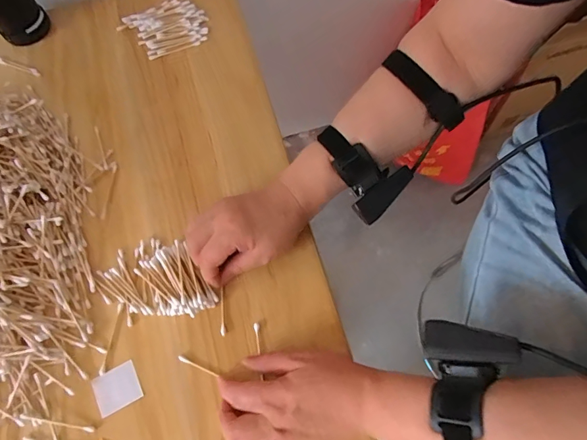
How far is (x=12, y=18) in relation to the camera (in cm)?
57.2

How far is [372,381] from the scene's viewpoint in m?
0.34

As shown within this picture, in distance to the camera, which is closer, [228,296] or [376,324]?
[228,296]

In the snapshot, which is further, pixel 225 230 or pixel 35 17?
pixel 35 17

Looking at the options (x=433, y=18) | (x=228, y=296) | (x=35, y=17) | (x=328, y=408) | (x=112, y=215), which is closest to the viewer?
(x=328, y=408)

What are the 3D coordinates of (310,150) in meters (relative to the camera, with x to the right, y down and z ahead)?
(0.018, -0.072, 0.435)

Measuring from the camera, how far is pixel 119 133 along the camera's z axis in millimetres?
534

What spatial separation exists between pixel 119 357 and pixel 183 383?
0.235ft

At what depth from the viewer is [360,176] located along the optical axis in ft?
1.39

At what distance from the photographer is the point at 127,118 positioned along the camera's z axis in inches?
21.41

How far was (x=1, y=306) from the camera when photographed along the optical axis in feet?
1.38

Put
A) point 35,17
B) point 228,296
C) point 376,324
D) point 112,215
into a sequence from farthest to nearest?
point 376,324
point 35,17
point 112,215
point 228,296

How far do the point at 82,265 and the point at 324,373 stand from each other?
288 millimetres

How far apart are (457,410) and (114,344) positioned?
0.33 metres

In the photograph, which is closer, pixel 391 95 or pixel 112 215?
pixel 391 95

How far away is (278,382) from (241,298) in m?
0.11

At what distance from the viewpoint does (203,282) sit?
0.44m

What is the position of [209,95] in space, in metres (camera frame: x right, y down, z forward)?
(-0.110, -0.162, 0.547)

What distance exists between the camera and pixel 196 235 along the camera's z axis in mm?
419

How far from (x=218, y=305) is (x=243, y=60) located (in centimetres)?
33.2

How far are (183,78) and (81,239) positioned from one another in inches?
9.84

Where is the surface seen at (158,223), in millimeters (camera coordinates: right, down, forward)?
(-157, 4, 487)

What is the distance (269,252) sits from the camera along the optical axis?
0.41 meters
